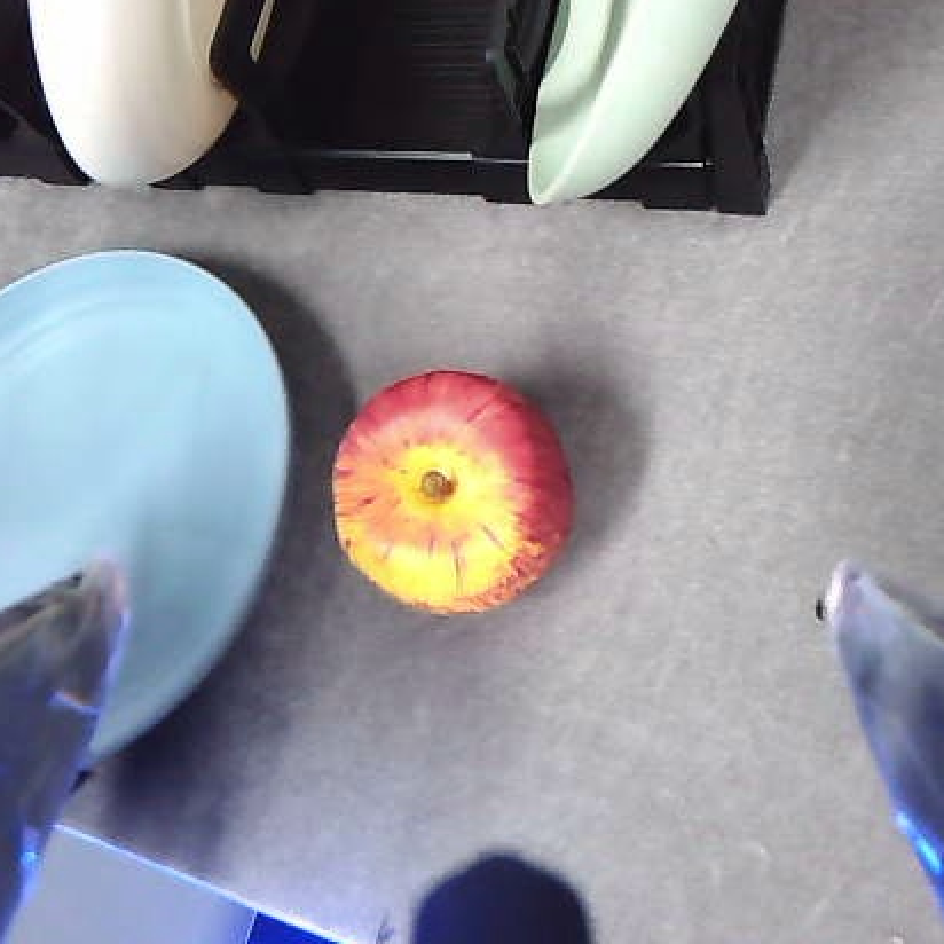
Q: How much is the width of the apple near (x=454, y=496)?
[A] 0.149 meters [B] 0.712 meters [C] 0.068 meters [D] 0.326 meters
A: C
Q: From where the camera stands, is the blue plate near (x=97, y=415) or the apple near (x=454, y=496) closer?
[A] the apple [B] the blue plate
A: A
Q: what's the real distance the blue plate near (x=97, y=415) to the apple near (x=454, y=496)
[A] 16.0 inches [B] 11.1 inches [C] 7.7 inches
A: C
